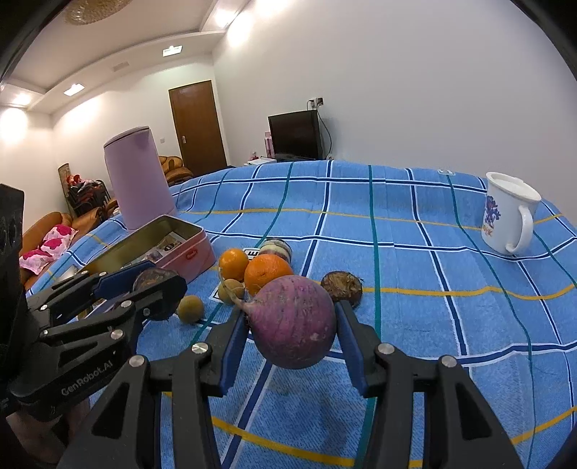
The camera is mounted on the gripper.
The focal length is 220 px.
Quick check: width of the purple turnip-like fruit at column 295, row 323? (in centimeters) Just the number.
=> 4.3
